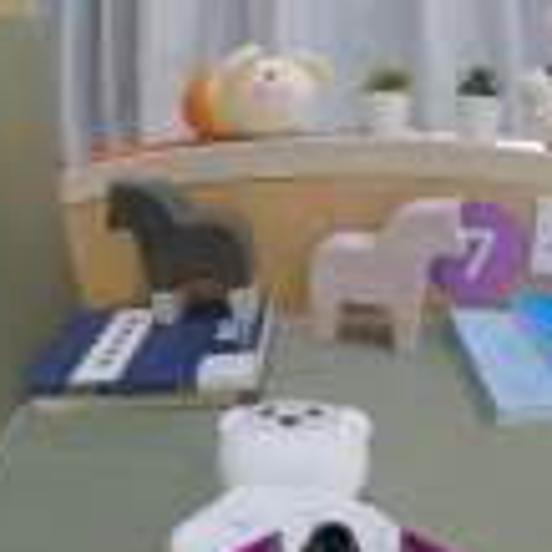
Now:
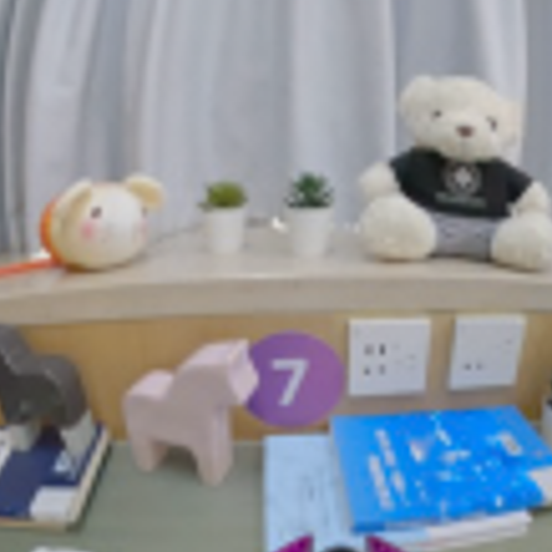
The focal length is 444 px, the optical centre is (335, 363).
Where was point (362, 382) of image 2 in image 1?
[544, 259]
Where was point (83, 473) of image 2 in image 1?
[258, 338]
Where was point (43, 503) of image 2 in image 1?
[212, 369]
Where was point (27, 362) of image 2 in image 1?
[192, 214]
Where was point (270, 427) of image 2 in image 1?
[452, 302]
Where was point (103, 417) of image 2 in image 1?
[268, 289]
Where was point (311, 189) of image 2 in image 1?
[484, 80]
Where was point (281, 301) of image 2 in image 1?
[477, 169]
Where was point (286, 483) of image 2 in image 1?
[488, 348]
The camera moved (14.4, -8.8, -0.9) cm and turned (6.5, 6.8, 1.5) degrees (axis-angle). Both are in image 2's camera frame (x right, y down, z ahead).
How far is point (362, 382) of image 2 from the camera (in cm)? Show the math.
Same point in image 1: (544, 259)
Lens distortion: too large to triangulate
Depth by eye ≈ 48.6 cm
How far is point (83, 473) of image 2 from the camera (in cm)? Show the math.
Same point in image 1: (258, 338)
Lens distortion: too large to triangulate
Depth by eye ≈ 39.3 cm
